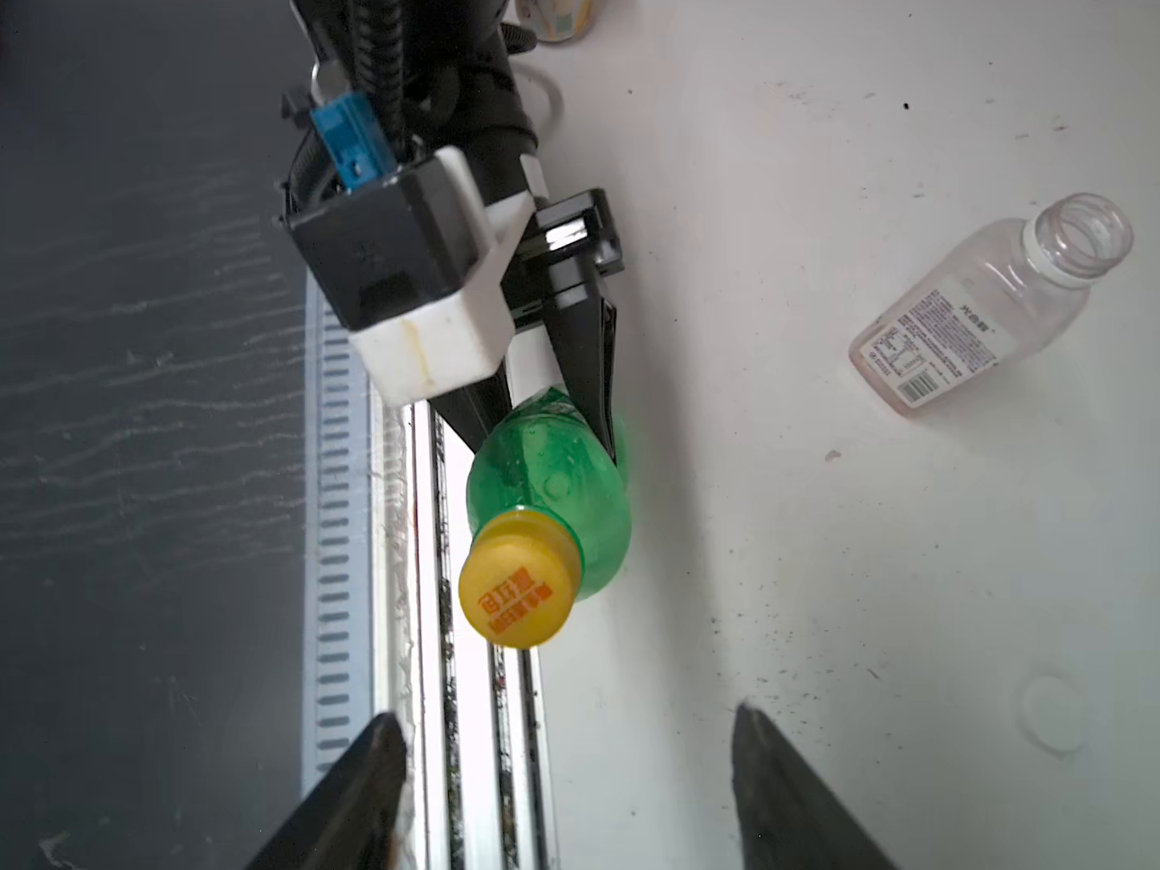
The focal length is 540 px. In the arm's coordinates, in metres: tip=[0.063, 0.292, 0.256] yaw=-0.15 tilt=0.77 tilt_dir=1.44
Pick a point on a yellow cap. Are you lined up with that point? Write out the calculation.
Yellow cap: at (518, 587)
Going straight down, the gripper lands at: (577, 652)
Gap right in the picture ≈ -0.014 m
Gap up in the picture ≈ 0.025 m
Picture right, in the arm's axes = (cos(yaw), sin(yaw)) = (cos(-0.15), sin(-0.15)) = (0.989, -0.149)
Picture up, in the arm's axes = (-sin(yaw), cos(yaw)) = (0.149, 0.989)
Move = gap right × picture right + gap up × picture up = -0.014 × (0.989, -0.149) + 0.025 × (0.149, 0.989) = (-0.010, 0.027) m
Goal = tip + move = (0.063, 0.292) + (-0.010, 0.027) = (0.053, 0.319) m
Length of the move = √((-0.010)² + 0.027²) = 0.029 m
Lined up (within 0.02 m)? 0.029 ≥ 0.02, so no
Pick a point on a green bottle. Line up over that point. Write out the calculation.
Green bottle: at (550, 516)
Going straight down, the gripper lands at: (577, 652)
Gap right in the picture ≈ -0.008 m
Gap up in the picture ≈ 0.043 m
Picture right, in the arm's axes = (cos(yaw), sin(yaw)) = (cos(-0.15), sin(-0.15)) = (0.989, -0.149)
Picture up, in the arm's axes = (-sin(yaw), cos(yaw)) = (0.149, 0.989)
Move = gap right × picture right + gap up × picture up = -0.008 × (0.989, -0.149) + 0.043 × (0.149, 0.989) = (-0.002, 0.044) m
Goal = tip + move = (0.063, 0.292) + (-0.002, 0.044) = (0.061, 0.336) m
Length of the move = √((-0.002)² + 0.044²) = 0.044 m
Lined up before the move (within 0.02 m)? 0.044 ≥ 0.02, so no
